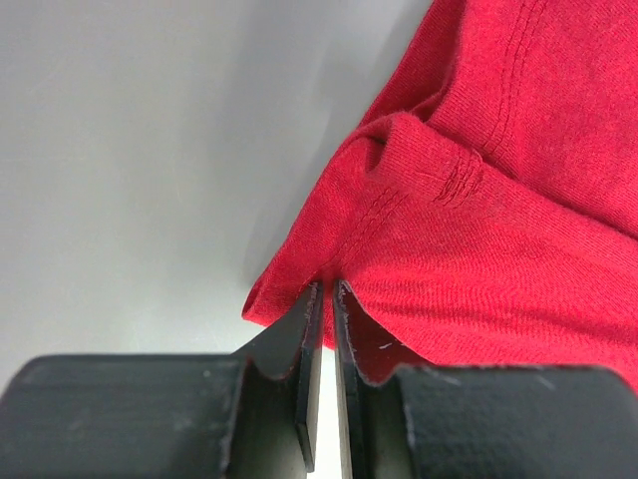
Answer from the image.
**Question:** Does the gap between the lens and the red t-shirt at (479, 230) exceed 9 cm? (Y/N)
**Answer:** Y

**Question:** Guess how far the spot at pixel (294, 272) is from the lens.
**Answer:** 13.9 cm

**Question:** Could you figure out which of the spot at pixel (58, 236) and the spot at pixel (395, 423) is farther away?
**Answer:** The spot at pixel (58, 236)

**Question:** What distance separates the spot at pixel (302, 24) from the camera?
**Answer:** 11.3 cm

**Question:** Find the distance between the spot at pixel (288, 132) and the camera.
**Answer:** 12.6 cm

**Question:** How far off is the spot at pixel (77, 153) from whoever took this picture?
**Answer:** 12.7 cm

**Question:** Is it more than 25 cm from the camera to the spot at pixel (11, 146)? (Y/N)
**Answer:** N

